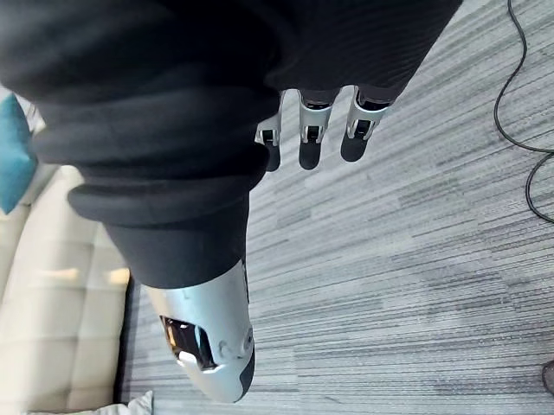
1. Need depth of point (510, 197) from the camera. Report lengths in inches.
Close to 19 inches.
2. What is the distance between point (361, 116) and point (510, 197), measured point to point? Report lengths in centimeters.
I'd say 53 centimeters.
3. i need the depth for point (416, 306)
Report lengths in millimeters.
Maybe 530 millimeters.
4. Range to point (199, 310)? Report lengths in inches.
Point (199, 310) sits about 3 inches away.
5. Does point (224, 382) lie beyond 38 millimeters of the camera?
yep
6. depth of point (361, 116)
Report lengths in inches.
5 inches, roughly.
